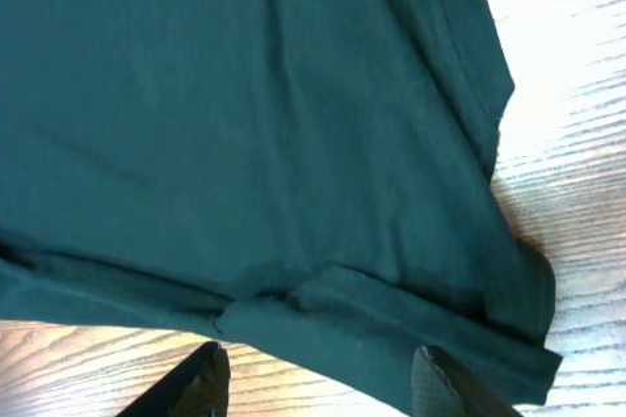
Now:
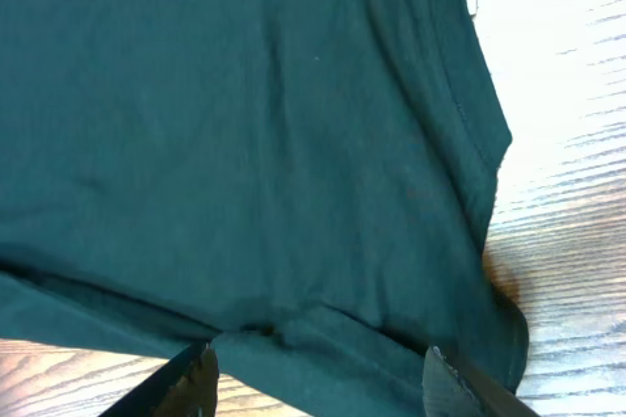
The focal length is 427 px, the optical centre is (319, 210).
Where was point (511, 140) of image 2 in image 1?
[513, 90]
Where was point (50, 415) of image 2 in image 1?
[57, 388]
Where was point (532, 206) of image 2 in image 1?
[537, 160]
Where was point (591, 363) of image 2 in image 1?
[597, 321]
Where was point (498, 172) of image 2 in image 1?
[499, 124]
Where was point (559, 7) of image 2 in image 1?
out of view
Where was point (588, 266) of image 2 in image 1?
[595, 221]
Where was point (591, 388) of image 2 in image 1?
[596, 346]
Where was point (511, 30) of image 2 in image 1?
out of view
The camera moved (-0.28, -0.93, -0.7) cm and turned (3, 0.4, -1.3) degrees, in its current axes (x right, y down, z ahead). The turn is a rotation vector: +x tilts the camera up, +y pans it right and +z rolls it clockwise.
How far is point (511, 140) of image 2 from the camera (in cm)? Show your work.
In image 1: (513, 90)
Lens distortion: small
With the camera's turn undone = (513, 90) rotated by (-3, -0.4, 1.3) degrees = (509, 118)
Shift in y = 118 − 140 = -22 px
Pixels from centre = 118 − 210 = -92 px
Depth = (focal length × move down − pixels from centre × move ahead) / shift = (427 × (-0.93) − (-92) × (-0.7)) / (-22) = (-397.11 − 64.4) / (-22) = -461.51 / (-22) = 21.0 cm
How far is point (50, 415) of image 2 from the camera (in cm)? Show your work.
In image 1: (57, 388)
Lens distortion: small
With the camera's turn undone = (57, 388) rotated by (-3, -0.4, 1.3) degrees = (42, 409)
Shift in x = 42 − 50 = -8 px, too small to triangulate
Depth by eye ≈ 40.5 cm
